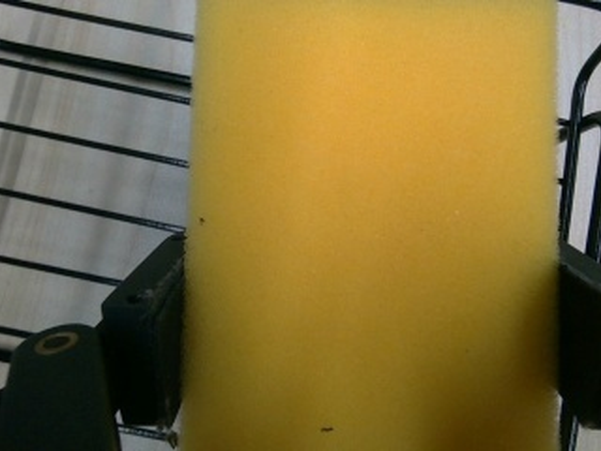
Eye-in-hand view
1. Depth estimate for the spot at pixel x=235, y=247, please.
approx. 2.8 inches
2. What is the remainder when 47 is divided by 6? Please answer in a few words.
The remainder is 5
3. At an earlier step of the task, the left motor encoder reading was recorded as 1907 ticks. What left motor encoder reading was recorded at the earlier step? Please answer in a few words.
1907 ticks
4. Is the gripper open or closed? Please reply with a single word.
Open
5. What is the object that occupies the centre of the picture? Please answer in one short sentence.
It is a yellow sponge.
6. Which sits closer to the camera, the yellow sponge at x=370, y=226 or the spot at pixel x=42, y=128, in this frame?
the yellow sponge at x=370, y=226
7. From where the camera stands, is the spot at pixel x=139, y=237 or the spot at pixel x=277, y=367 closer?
the spot at pixel x=277, y=367
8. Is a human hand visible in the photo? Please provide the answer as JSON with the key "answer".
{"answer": "no"}
